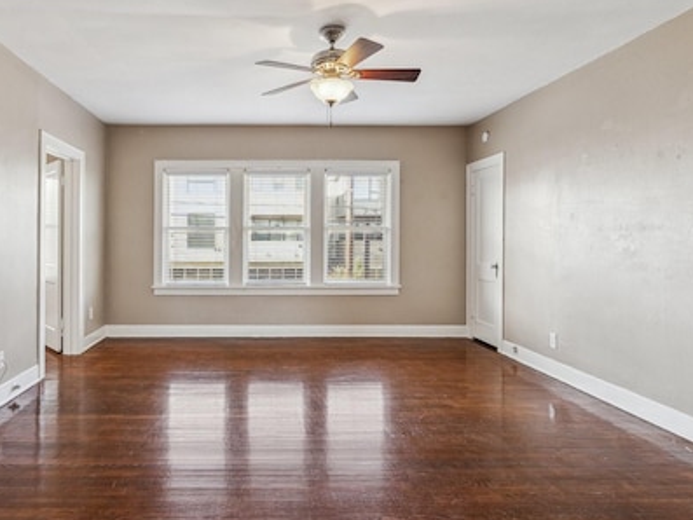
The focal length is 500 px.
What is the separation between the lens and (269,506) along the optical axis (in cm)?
229

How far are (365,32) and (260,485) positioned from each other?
2843mm

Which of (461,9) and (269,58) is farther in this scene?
(269,58)

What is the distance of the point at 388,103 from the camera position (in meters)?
5.15

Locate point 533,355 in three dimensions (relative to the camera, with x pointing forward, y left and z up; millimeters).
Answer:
(5062, -1755, -906)

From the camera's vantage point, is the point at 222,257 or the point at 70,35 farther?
the point at 222,257

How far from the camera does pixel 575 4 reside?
311 cm

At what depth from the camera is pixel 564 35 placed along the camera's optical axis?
358cm

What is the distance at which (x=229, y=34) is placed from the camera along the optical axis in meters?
3.28

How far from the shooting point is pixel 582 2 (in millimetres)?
3088

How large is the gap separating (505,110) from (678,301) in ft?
9.15

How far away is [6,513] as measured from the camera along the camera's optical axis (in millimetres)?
2117

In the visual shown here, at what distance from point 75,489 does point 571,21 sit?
155 inches

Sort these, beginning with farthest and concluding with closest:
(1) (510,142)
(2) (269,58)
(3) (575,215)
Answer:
1. (1) (510,142)
2. (3) (575,215)
3. (2) (269,58)

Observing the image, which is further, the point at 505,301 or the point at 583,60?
the point at 505,301

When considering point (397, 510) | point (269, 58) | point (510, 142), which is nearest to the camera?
point (397, 510)

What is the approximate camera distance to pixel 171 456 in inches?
109

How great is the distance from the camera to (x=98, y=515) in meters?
2.14

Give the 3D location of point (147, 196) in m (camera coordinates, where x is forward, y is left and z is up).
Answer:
(5.87, 2.42, 0.77)

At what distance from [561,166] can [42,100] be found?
4.49 metres

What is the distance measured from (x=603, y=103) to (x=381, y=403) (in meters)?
2.84

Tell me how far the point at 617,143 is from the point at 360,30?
2.08 meters

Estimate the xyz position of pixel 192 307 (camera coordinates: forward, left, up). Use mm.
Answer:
(6018, 1896, -584)
